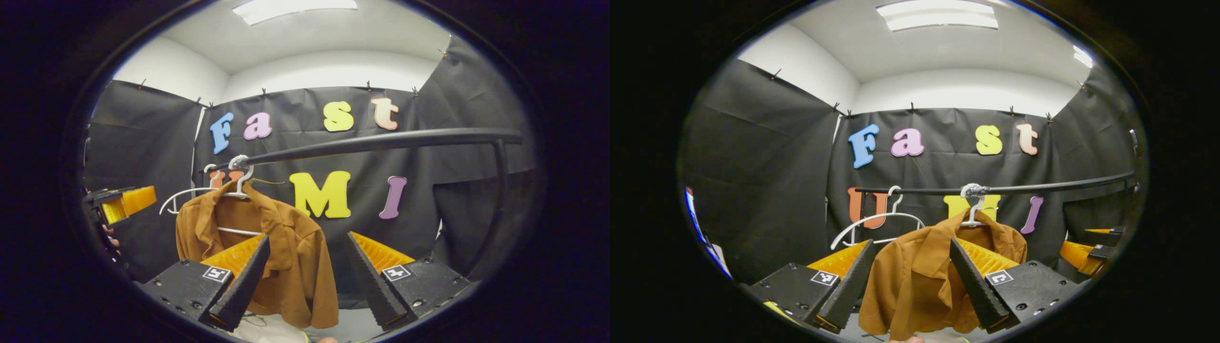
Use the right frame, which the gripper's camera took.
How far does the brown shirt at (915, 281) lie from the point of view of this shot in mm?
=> 228 millimeters
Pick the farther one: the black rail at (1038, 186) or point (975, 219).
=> point (975, 219)
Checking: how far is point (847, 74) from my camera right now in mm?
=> 1754 millimeters
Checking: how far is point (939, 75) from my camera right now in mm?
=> 1725 millimeters
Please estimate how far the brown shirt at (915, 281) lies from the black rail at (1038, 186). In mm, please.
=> 308 millimeters
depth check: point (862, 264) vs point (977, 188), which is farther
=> point (977, 188)
